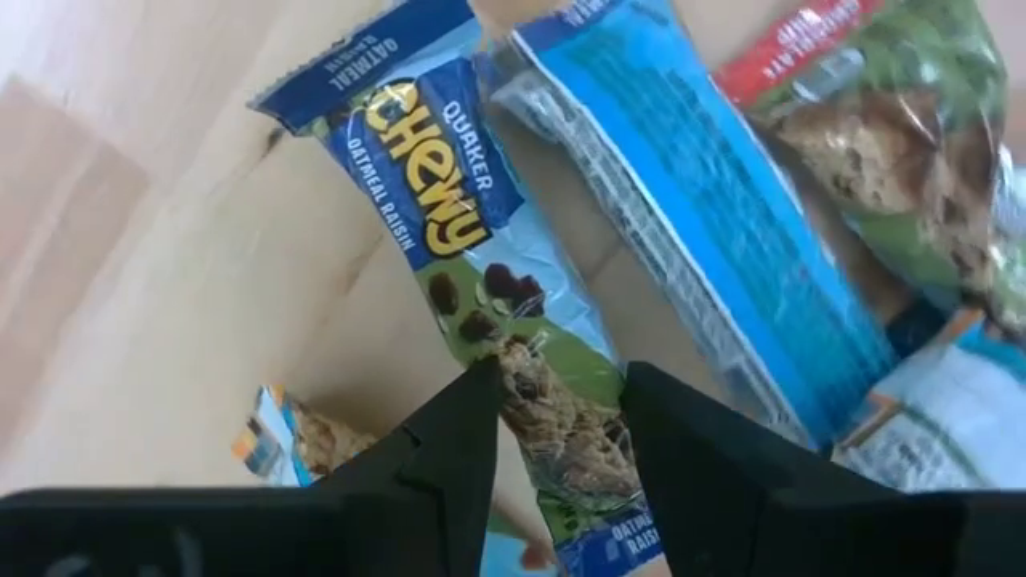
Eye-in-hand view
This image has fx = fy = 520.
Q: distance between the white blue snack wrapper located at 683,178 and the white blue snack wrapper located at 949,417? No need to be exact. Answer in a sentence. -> The real-world distance between the white blue snack wrapper located at 683,178 and the white blue snack wrapper located at 949,417 is approximately 6 cm.
